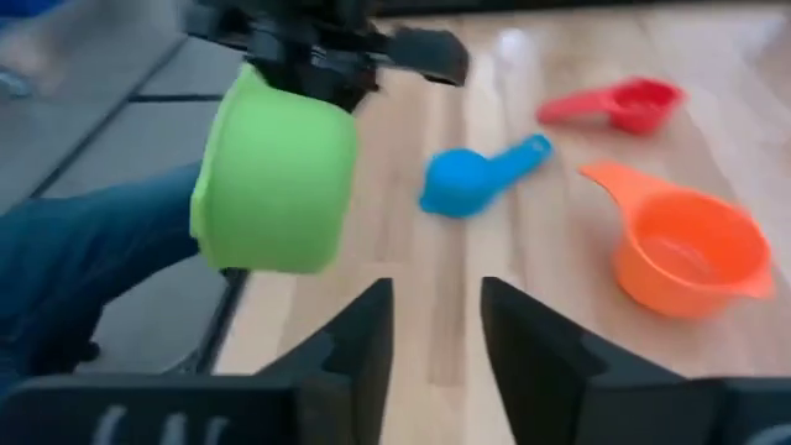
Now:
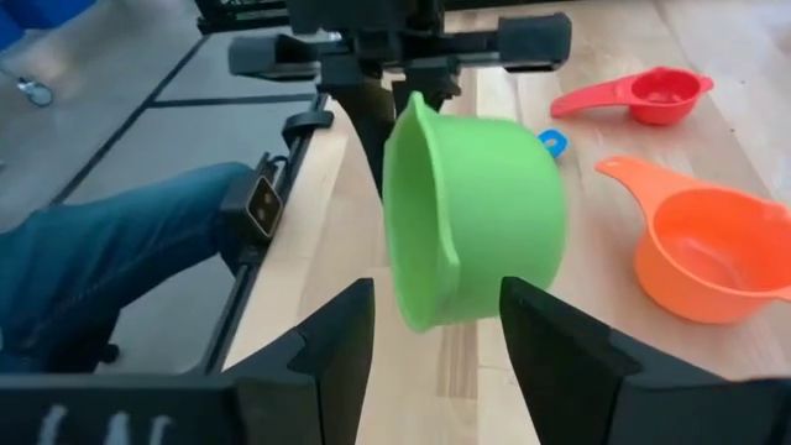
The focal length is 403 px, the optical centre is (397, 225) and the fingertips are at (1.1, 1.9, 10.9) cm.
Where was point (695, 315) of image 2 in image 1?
[668, 310]
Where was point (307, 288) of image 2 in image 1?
[299, 284]
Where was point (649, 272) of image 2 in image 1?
[626, 270]
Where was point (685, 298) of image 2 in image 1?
[659, 293]
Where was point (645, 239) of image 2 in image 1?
[623, 239]
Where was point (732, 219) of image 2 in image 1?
[702, 221]
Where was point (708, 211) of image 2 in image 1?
[681, 214]
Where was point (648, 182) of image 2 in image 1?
[627, 186]
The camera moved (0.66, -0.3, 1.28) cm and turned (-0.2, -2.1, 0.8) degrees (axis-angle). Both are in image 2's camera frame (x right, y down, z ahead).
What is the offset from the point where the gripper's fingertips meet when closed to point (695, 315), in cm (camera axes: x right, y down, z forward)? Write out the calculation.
In image 1: (668, 310)
Lens distortion: small
Corrected for the turn = (668, 310) rotated by (0.2, 2.1, -0.8) degrees = (691, 307)
Shift in y = 307 − 315 = -8 px, too small to triangulate
Estimated depth ≈ 25.4 cm
Right of the camera ≈ 19.0 cm
Down from the camera ≈ 5.7 cm
Offset = (right, down, depth) − fingertips = (19.0, 5.7, 25.4) − (1.1, 1.9, 10.9) = (17.9, 3.8, 14.5) cm
Between the fingers? no
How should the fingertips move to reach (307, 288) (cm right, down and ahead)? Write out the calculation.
In image 1: (299, 284)
Lens distortion: small, but the point shifts too little to triangulate reliably
Estimated depth ≈ 32.3 cm
Right of the camera = (x − centre x) × depth ÷ focal length = (307 − 397) × 32.3 ÷ 403 = -7.2 cm
Down from the camera = (y − centre y) × depth ÷ focal length = (288 − 225) × 32.3 ÷ 403 = 5.0 cm
Offset = (right, down, depth) − fingertips = (-7.2, 5.0, 32.3) − (1.1, 1.9, 10.9) = (-8.3, 3.1, 21.4) cm
Between the fingers? no
